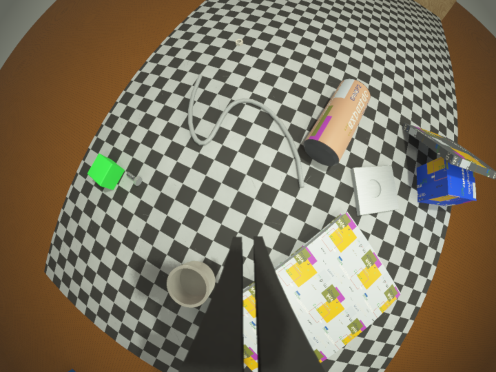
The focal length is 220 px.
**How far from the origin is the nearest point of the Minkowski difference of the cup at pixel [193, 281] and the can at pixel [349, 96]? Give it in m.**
0.201 metres.

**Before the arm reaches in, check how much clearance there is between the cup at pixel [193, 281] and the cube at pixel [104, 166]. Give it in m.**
0.160 metres.

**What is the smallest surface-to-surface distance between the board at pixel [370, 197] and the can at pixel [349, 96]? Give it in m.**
0.028 metres.

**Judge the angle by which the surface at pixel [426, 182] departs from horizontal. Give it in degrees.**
90 degrees.

